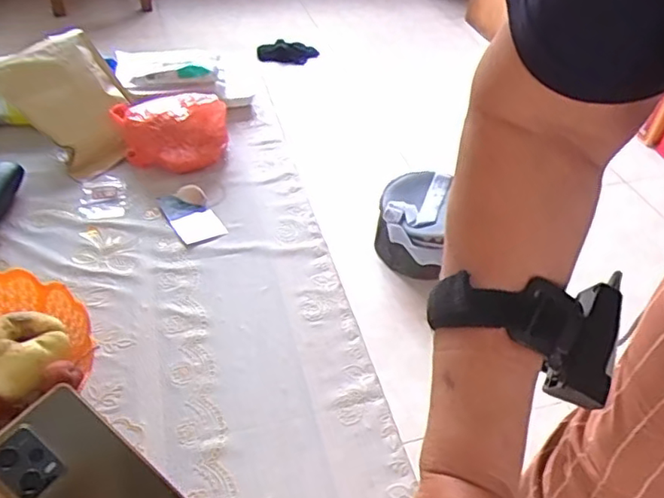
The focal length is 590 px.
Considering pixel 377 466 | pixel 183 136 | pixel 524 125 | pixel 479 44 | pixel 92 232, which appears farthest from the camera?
pixel 479 44

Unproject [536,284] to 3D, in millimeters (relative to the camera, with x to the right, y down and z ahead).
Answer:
(109, 19, 316)

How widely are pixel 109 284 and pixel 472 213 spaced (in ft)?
1.415

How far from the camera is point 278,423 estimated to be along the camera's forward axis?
0.510 metres

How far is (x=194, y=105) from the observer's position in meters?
0.773

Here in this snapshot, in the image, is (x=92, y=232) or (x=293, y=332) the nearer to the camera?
(x=293, y=332)

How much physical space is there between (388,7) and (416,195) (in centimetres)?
140.4

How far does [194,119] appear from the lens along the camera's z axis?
0.759m

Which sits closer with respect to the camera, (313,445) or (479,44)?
(313,445)

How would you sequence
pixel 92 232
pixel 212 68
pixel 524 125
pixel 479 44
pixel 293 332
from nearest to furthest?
pixel 524 125, pixel 293 332, pixel 92 232, pixel 212 68, pixel 479 44

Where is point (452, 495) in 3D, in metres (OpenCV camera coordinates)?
(0.061, 0.124, 0.300)

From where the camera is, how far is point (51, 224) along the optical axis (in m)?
0.688

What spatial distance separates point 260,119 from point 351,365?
447mm

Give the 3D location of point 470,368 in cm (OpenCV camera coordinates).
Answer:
(7.3, 6.3, 31.2)

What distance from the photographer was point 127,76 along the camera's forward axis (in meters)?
0.929

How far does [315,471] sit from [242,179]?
0.402 meters

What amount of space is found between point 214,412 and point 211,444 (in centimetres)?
2.9

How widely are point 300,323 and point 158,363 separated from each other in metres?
0.138

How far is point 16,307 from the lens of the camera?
1.836 ft

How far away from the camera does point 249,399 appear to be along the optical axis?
0.524 metres

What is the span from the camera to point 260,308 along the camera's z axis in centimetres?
60.3

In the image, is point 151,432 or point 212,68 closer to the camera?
point 151,432

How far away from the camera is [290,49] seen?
2.277 meters
